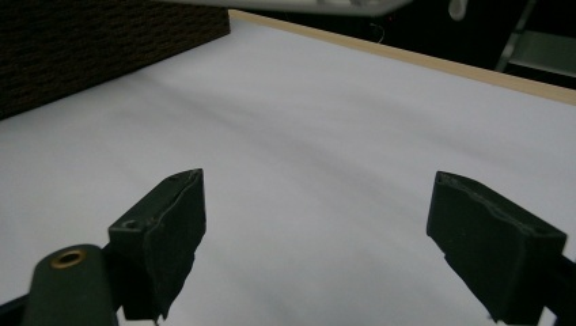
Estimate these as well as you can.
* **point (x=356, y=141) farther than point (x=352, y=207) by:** 59 mm.
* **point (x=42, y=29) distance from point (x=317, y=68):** 320 mm.
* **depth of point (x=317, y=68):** 407 mm.
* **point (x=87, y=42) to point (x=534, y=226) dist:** 444 mm.
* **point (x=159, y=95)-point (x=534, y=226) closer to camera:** Point (x=534, y=226).
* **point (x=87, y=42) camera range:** 354 mm.
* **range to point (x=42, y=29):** 318 mm.
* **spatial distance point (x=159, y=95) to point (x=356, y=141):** 247 mm.
